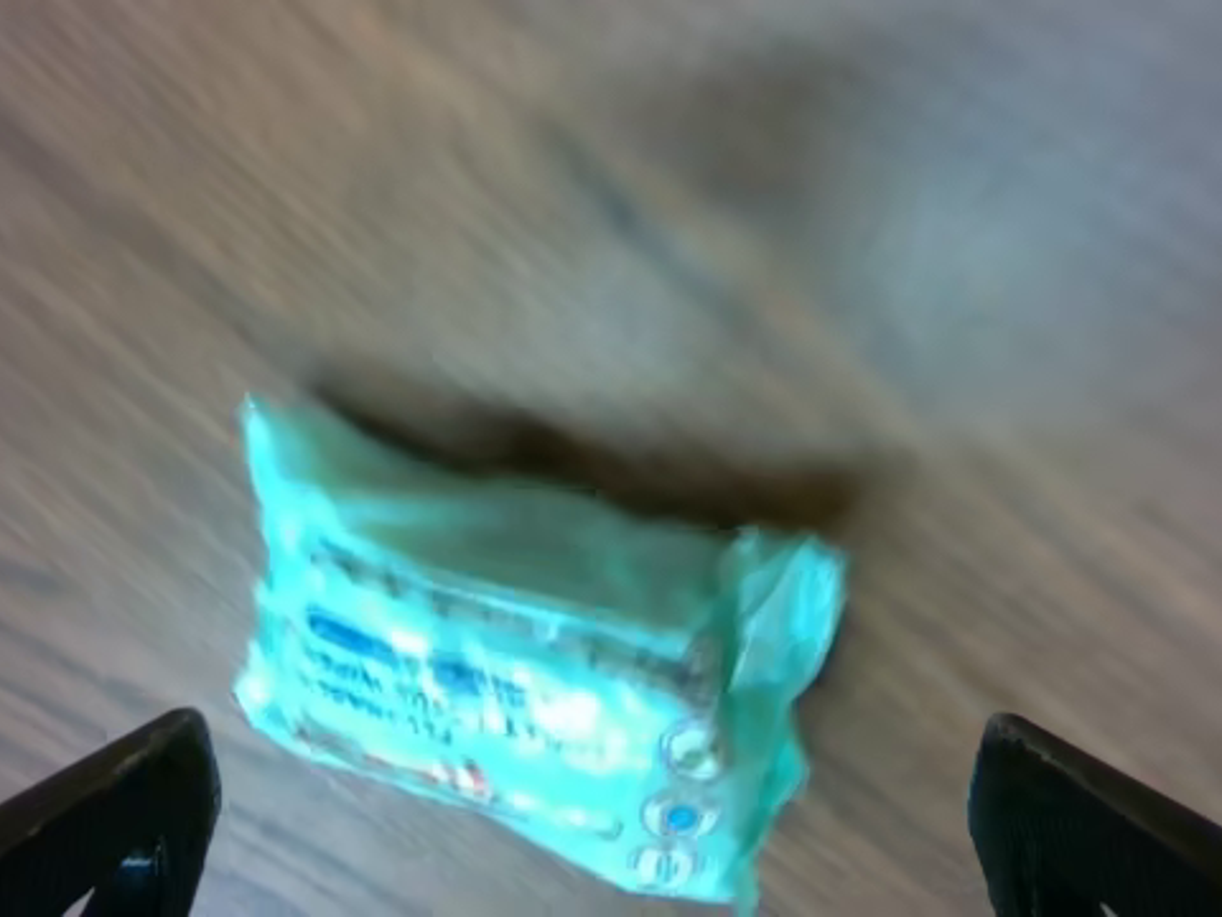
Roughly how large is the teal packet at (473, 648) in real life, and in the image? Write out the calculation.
Physical span ≈ 10.6 cm
Endpoints: (258, 591), (795, 733)
Span in the image = √((795 − 258)² + (733 − 591)²) = 555 px
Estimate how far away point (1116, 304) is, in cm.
14.3
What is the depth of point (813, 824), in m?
0.18
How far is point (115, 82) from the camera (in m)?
0.17
